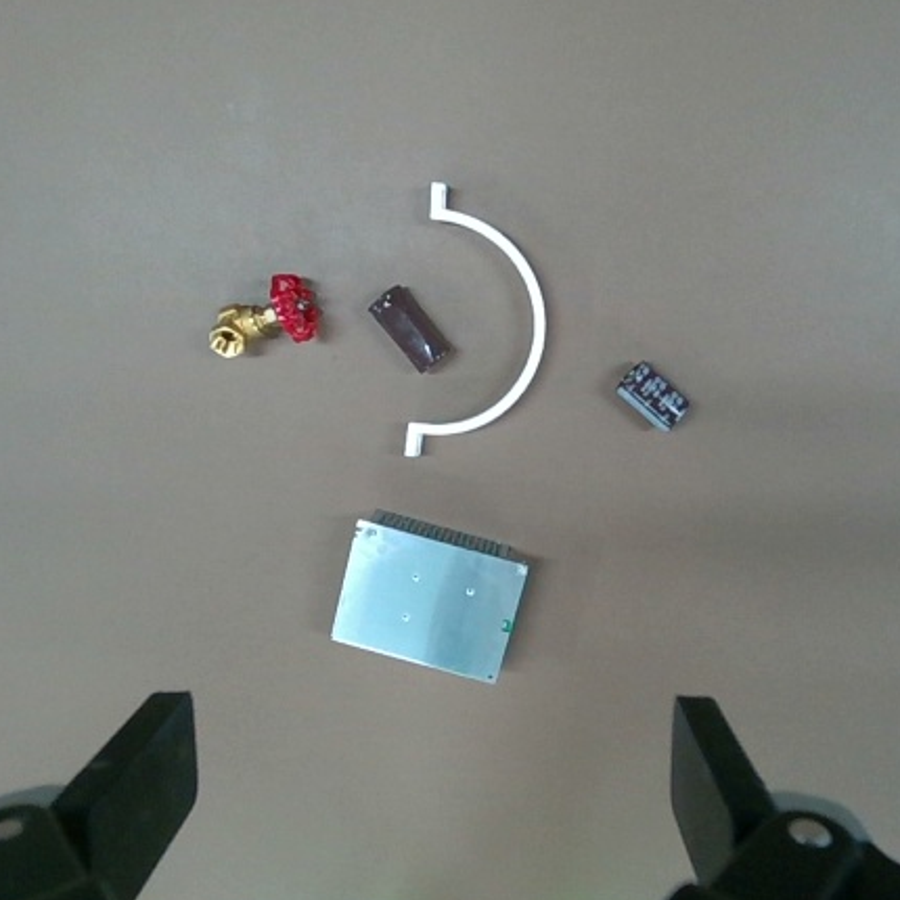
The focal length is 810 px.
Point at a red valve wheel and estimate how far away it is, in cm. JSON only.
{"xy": [294, 298], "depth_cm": 57.2}
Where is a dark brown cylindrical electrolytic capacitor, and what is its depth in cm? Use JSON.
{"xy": [400, 315], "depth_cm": 59.2}
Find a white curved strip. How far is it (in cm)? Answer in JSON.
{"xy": [442, 214], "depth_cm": 57.8}
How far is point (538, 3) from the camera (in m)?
0.565
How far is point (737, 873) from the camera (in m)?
0.096
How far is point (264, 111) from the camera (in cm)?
59.0
